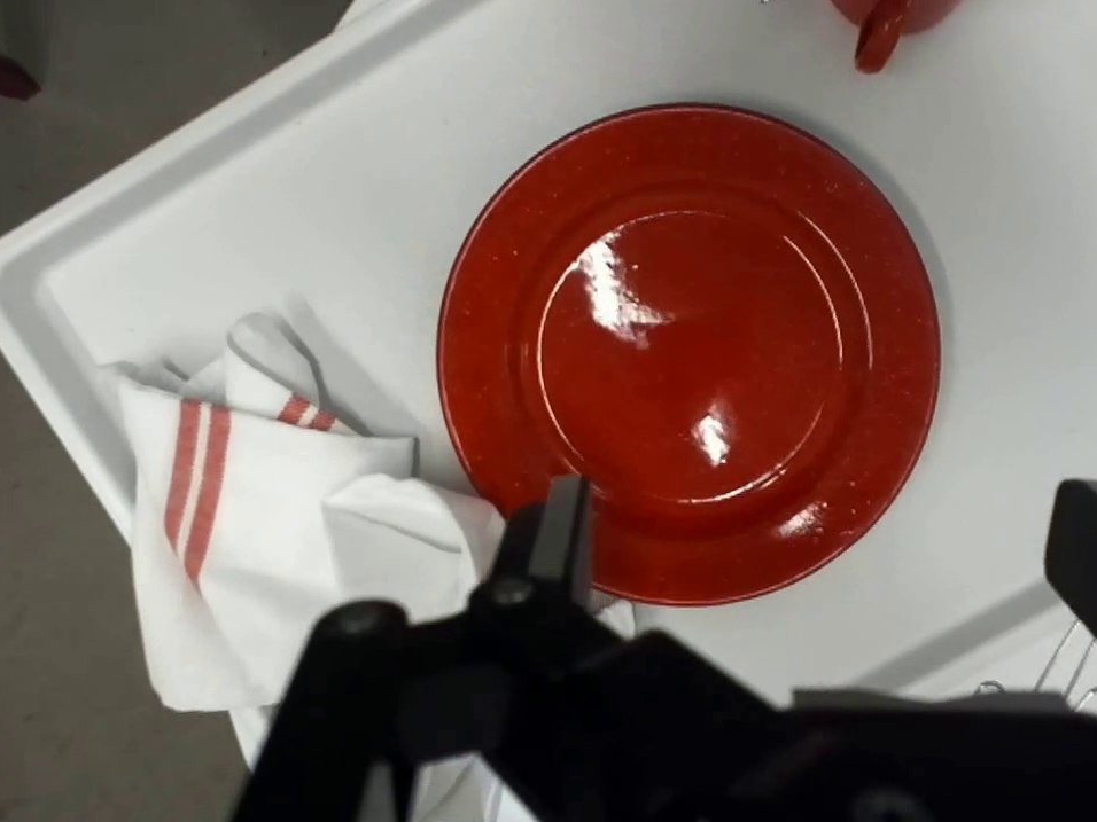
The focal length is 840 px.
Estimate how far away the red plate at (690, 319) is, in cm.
42.9
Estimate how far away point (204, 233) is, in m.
0.451
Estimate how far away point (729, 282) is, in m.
0.439
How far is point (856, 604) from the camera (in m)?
0.464
